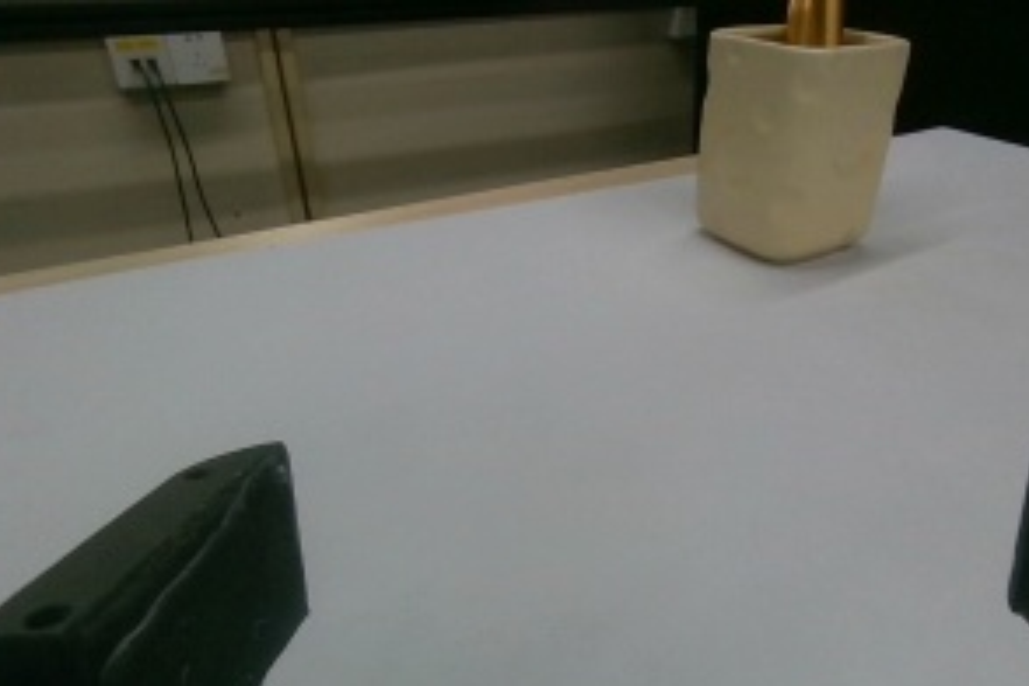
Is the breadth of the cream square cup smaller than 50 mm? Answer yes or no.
no
